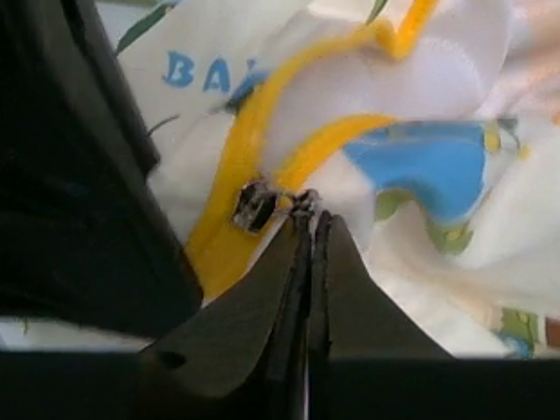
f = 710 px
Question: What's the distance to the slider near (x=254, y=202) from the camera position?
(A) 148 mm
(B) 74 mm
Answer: A

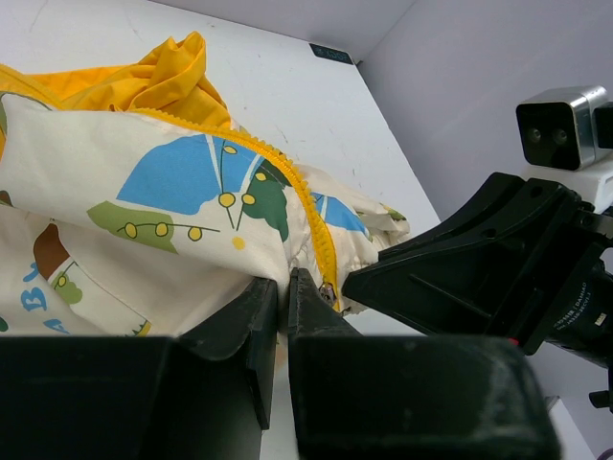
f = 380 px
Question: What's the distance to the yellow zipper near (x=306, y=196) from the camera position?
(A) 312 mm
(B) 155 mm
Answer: B

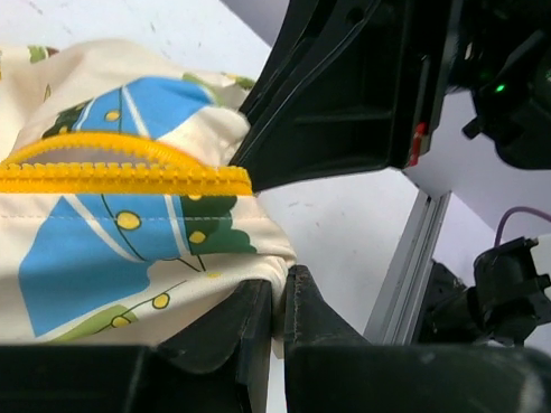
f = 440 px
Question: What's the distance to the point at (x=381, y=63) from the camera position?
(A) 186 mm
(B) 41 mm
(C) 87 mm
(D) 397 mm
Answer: A

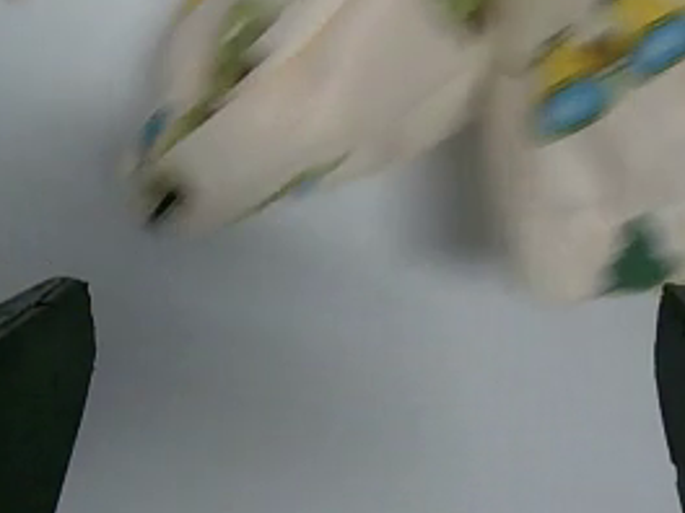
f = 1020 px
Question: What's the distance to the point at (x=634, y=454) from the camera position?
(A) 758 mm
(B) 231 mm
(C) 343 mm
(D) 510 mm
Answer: C

